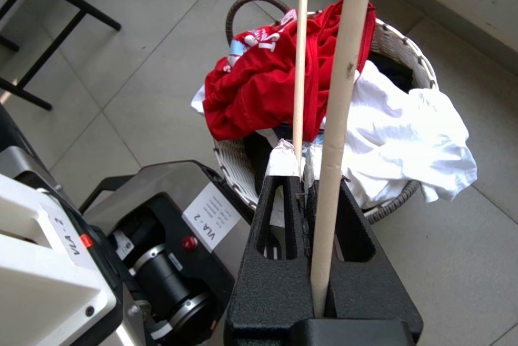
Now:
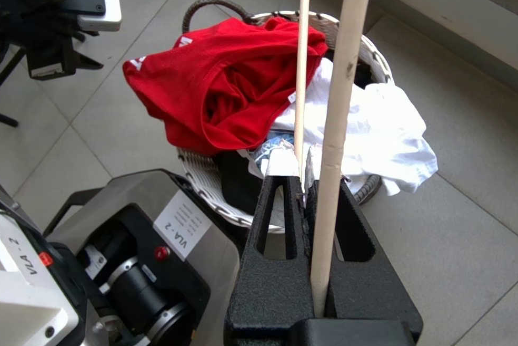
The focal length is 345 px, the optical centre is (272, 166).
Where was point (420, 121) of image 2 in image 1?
[463, 129]
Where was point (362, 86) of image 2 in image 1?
[405, 90]
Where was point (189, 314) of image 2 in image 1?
[211, 304]
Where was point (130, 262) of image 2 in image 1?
[156, 250]
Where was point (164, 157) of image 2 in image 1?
[193, 149]
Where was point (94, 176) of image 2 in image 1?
[123, 163]
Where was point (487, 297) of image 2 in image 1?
[514, 312]
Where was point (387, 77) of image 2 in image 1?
[432, 82]
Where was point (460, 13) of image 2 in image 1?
[506, 20]
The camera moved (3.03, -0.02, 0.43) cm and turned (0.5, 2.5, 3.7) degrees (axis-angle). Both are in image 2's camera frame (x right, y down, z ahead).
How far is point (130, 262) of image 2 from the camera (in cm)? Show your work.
In image 1: (156, 250)
Lens distortion: small
With the camera's turn undone = (156, 250) rotated by (-0.5, -2.5, -3.7) degrees = (145, 262)
Parallax in x = 145 - 130 = 15 px
Pixels from centre = 145 - 272 = -127 px
Depth = (focal length * move right - pixels from centre * move ahead) / parallax = (345 * 3.03 - (-127) * 0.43) / 15 = (1045.35 - (-54.61)) / 15 = 1099.96 / 15 = 73.3 cm
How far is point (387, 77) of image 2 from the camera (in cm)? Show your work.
In image 1: (432, 82)
Lens distortion: small
With the camera's turn undone = (432, 82) rotated by (-0.5, -2.5, -3.7) degrees = (408, 77)
Parallax in x = 408 - 387 = 21 px
Pixels from centre = 408 - 272 = 136 px
Depth = (focal length * move right - pixels from centre * move ahead) / parallax = (345 * 3.03 - 136 * 0.43) / 21 = (1045.35 - 58.48) / 21 = 986.87 / 21 = 47.0 cm
